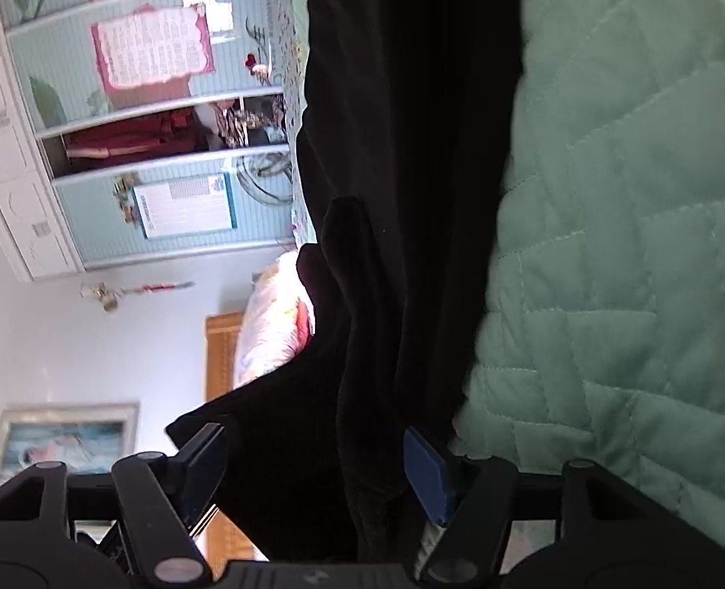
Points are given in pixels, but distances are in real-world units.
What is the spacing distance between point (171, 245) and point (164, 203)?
1.136ft

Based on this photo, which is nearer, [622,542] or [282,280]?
[622,542]

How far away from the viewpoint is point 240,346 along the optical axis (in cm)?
188.9

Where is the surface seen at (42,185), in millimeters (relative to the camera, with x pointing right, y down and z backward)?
(-2033, -747, -2420)

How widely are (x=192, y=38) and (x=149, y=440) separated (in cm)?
212.6

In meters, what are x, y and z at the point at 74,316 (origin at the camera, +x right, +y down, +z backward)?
(-1.894, 0.123, -2.647)

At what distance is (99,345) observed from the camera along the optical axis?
98.09 inches

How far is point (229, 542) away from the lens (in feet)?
5.267

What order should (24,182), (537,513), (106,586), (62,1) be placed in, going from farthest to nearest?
(24,182) > (62,1) > (537,513) > (106,586)

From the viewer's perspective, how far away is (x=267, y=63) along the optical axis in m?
2.290

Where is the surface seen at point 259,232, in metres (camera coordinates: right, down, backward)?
(-0.700, -0.426, -3.103)

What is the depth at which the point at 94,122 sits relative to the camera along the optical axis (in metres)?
2.269

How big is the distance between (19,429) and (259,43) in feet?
8.236

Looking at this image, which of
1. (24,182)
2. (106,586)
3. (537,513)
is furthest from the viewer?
(24,182)

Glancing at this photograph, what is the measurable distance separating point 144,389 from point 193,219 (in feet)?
3.947

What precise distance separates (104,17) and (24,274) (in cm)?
202.2

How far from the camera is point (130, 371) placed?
7.770ft

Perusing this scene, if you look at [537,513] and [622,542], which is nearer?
[622,542]

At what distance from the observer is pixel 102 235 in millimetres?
2840

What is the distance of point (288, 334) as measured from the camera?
182.9cm

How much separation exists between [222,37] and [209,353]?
1695 millimetres

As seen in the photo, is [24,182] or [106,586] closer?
[106,586]

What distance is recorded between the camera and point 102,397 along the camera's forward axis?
2234 millimetres
